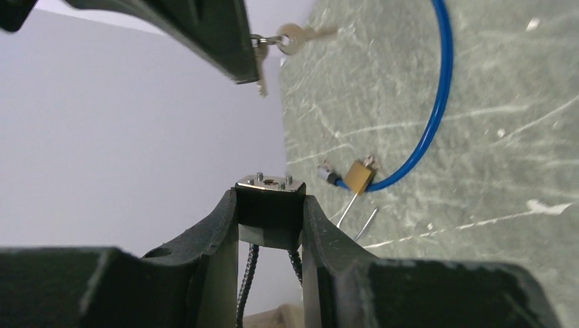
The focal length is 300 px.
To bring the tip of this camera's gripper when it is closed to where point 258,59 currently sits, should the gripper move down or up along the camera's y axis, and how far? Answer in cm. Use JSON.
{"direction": "up", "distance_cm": 7.1}

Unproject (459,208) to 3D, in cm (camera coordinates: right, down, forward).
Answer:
(20.2, 5.0, 34.6)

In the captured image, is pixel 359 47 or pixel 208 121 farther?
pixel 208 121

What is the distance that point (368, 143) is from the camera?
51.6 centimetres

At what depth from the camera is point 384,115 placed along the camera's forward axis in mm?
479

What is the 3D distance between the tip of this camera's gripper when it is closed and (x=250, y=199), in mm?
16

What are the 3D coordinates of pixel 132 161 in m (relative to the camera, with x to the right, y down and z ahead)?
(-0.376, -0.010, 0.704)

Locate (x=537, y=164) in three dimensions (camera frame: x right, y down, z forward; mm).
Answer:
(234, -1, 275)

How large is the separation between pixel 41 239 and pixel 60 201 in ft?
0.27

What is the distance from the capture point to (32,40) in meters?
0.72

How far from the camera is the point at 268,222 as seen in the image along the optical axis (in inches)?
5.54

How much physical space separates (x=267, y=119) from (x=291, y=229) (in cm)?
77.5

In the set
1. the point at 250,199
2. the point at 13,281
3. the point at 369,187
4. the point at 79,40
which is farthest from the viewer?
the point at 79,40

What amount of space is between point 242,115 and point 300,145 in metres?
0.21

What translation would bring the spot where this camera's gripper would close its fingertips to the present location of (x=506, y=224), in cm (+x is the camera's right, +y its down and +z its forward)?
(22.8, 4.2, 14.8)

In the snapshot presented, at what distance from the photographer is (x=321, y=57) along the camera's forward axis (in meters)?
0.70

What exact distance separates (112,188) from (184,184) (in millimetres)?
158

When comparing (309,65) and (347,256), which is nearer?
(347,256)

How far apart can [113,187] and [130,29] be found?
461mm

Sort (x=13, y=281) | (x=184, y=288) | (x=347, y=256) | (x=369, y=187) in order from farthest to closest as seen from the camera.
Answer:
(x=369, y=187)
(x=347, y=256)
(x=184, y=288)
(x=13, y=281)

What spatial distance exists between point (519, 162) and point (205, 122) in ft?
2.31

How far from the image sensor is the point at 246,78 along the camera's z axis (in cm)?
14.9

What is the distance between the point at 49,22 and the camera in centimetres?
74.6

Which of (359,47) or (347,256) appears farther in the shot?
(359,47)

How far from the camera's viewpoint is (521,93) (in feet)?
0.95

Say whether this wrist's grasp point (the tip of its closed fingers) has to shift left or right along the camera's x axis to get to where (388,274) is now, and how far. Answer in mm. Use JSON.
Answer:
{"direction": "right", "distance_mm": 17}

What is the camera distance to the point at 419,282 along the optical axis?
0.03 m
